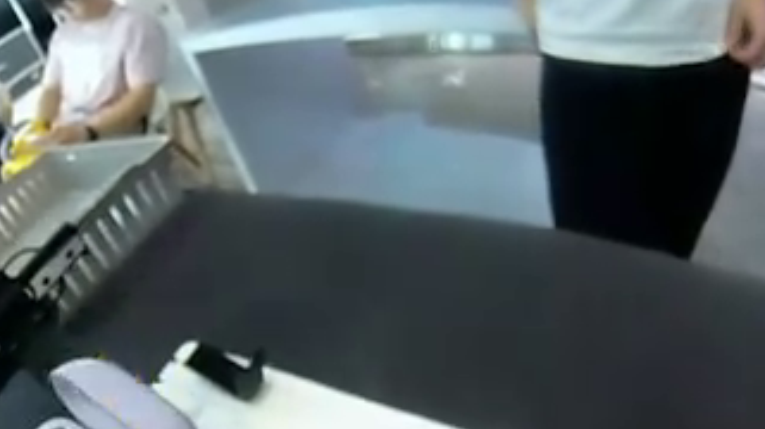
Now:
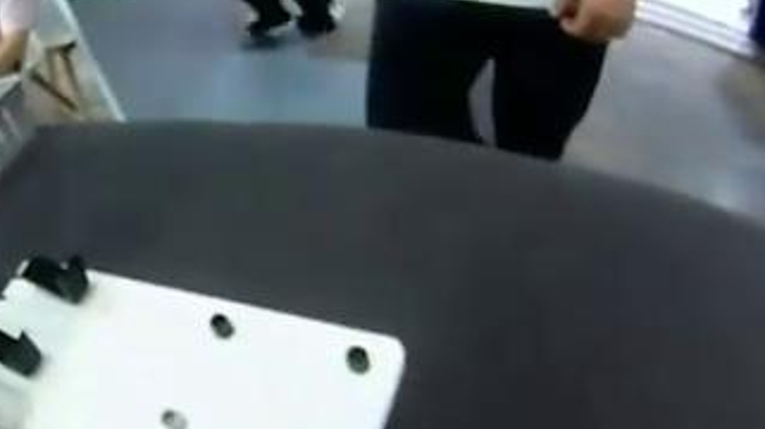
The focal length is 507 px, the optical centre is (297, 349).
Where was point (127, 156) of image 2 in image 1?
[293, 237]
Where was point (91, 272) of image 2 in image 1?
[268, 370]
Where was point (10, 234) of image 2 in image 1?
[161, 307]
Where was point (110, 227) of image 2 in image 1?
[276, 314]
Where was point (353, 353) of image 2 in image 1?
out of view
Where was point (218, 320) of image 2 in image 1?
out of view
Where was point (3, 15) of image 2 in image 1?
[130, 67]
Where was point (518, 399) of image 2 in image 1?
out of view
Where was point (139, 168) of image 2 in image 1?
[309, 253]
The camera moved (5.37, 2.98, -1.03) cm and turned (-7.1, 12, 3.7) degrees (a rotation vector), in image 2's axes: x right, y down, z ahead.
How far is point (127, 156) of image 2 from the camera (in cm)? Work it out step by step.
In image 1: (293, 237)
Lens distortion: too large to triangulate
Estimated depth ≈ 41.2 cm
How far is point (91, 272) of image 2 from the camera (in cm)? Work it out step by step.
In image 1: (268, 370)
Lens distortion: too large to triangulate
Estimated depth ≈ 33.4 cm
